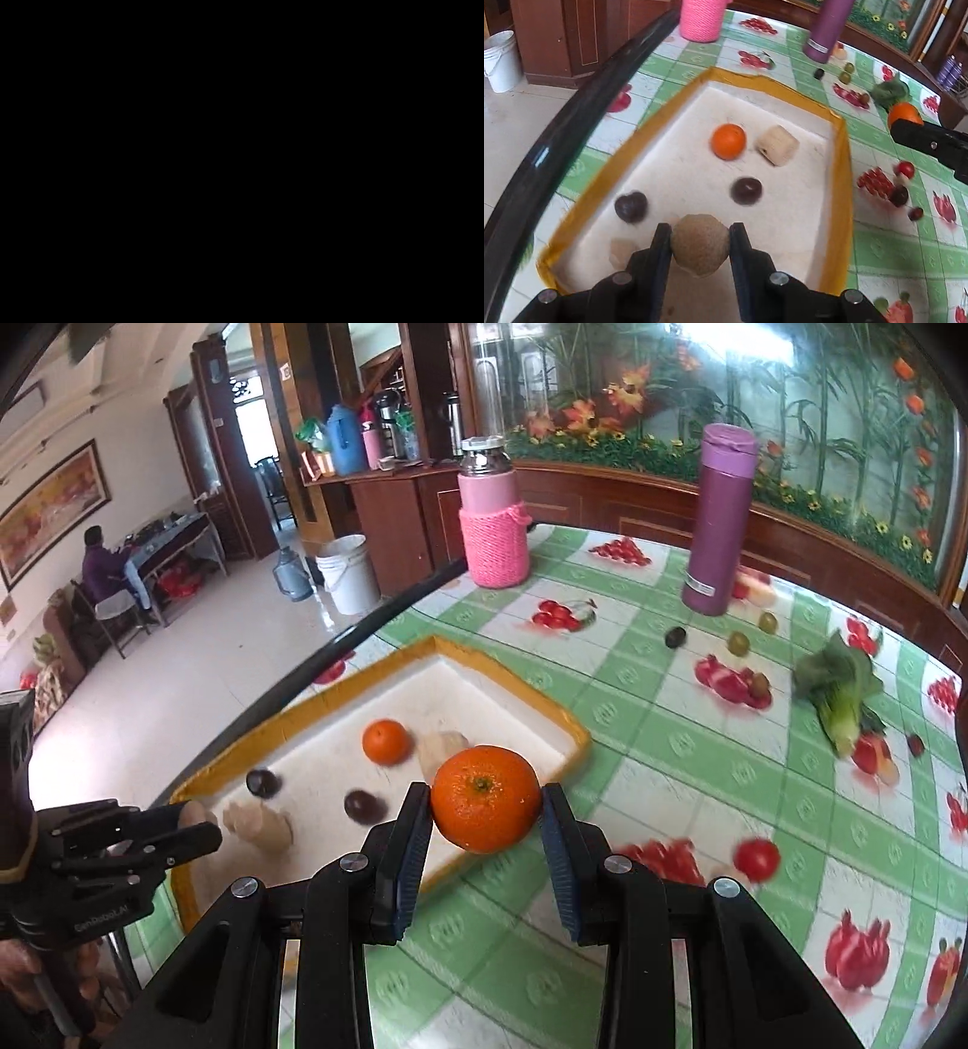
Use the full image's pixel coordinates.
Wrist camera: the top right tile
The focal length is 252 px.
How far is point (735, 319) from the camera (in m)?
0.159
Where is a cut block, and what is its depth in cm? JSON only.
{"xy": [778, 144], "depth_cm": 23.8}
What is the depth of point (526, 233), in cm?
16.7
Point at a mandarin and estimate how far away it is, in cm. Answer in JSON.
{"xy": [728, 141], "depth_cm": 23.5}
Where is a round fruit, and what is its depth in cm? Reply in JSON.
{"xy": [700, 244], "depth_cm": 10.8}
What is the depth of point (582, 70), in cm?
136.5
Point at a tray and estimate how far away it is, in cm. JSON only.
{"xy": [840, 166], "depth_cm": 23.4}
